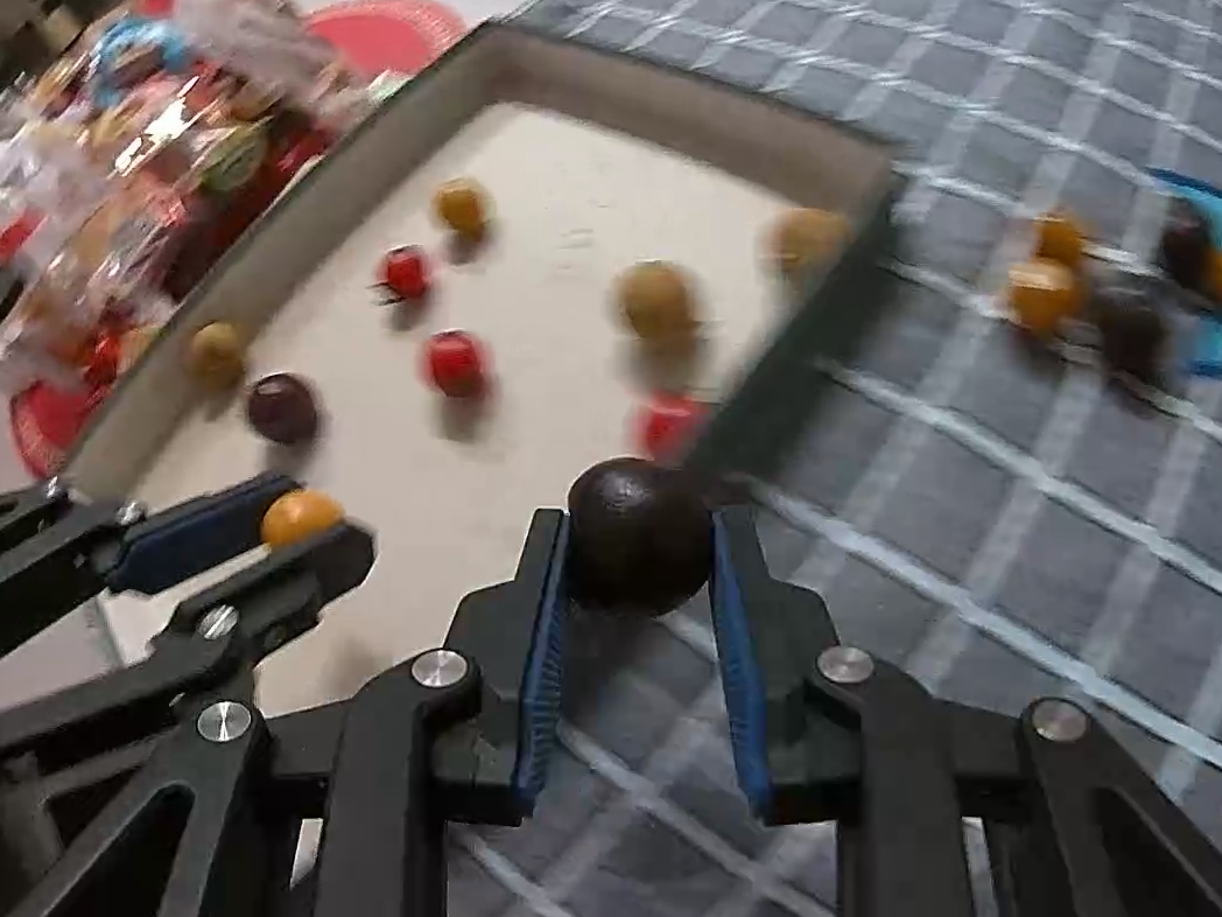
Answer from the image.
Considering the gripper fingers open to 4 cm, is the dark round fruit seen at x=638, y=522 too wide to fit between them?
No
Which 3D move takes the grey checked cloth seen at x=1168, y=589 to the dark round fruit seen at x=638, y=522, stated as camera left/right, up/down and forward/back distances?
Left by 13.9 cm, then up by 3.6 cm, then back by 3.3 cm
